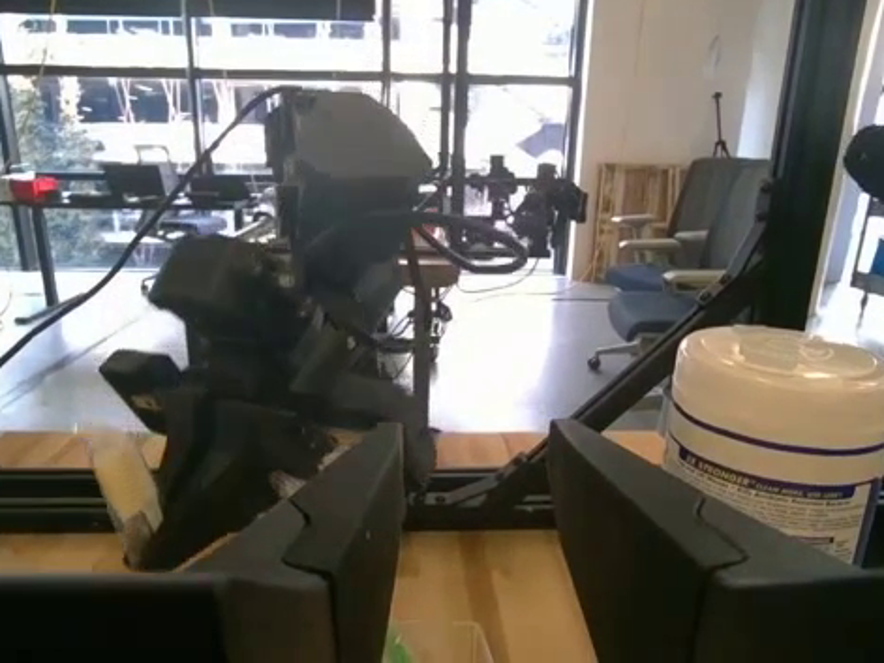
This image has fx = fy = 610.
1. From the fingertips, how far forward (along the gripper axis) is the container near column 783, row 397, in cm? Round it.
16
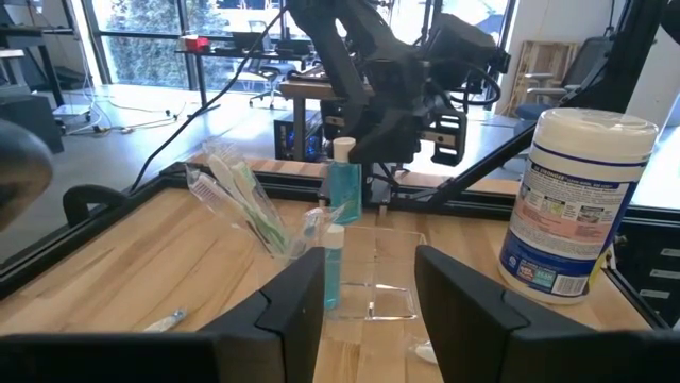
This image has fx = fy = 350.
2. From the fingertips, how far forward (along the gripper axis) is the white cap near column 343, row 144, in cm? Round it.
25
